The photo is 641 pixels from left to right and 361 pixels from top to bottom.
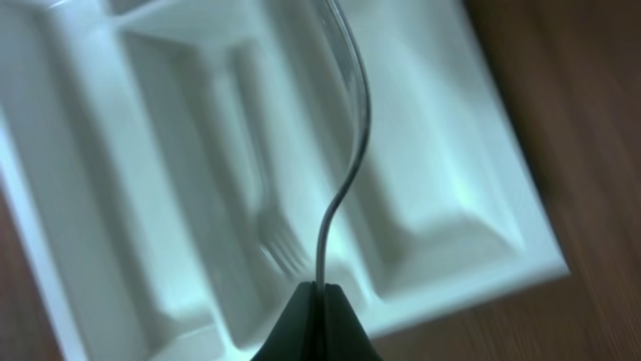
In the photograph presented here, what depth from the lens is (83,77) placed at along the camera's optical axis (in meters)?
0.276

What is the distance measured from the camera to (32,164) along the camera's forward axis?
0.251 meters

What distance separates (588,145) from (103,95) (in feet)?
1.298

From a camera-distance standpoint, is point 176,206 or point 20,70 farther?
point 20,70

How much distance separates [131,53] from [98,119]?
0.238ft

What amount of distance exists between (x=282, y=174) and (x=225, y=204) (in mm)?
52

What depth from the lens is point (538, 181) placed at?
25.1cm

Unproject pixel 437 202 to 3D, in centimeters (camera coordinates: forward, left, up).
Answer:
(25.2, -9.3, -1.8)

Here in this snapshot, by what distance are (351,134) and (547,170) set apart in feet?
0.511

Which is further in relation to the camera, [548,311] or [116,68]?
[116,68]

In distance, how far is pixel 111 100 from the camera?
0.274 metres

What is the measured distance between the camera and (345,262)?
243 mm

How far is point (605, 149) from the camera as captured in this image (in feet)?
0.816

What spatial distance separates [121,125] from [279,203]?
15.0 centimetres

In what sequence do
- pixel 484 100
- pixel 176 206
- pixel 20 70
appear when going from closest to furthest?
pixel 484 100, pixel 176 206, pixel 20 70

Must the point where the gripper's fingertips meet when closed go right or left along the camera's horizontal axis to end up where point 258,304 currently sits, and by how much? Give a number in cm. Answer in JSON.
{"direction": "left", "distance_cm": 4.6}

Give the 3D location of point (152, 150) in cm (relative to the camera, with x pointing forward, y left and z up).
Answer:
(24.1, 12.3, 2.1)

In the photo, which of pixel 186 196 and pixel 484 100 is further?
pixel 186 196

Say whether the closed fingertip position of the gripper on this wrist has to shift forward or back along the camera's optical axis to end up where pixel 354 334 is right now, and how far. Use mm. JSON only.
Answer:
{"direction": "back", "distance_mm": 31}

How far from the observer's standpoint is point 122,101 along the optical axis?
27.3cm

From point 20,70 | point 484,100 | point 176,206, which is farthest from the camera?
point 20,70

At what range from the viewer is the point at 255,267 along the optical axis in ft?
0.858

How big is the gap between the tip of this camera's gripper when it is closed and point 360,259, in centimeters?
14.9

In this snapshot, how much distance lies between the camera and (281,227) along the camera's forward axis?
0.262 meters

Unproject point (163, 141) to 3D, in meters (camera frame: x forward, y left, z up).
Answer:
(0.251, 0.119, 0.029)

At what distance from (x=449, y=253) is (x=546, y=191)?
0.105 meters

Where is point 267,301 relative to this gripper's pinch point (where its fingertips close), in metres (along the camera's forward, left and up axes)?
(0.164, 0.039, -0.062)
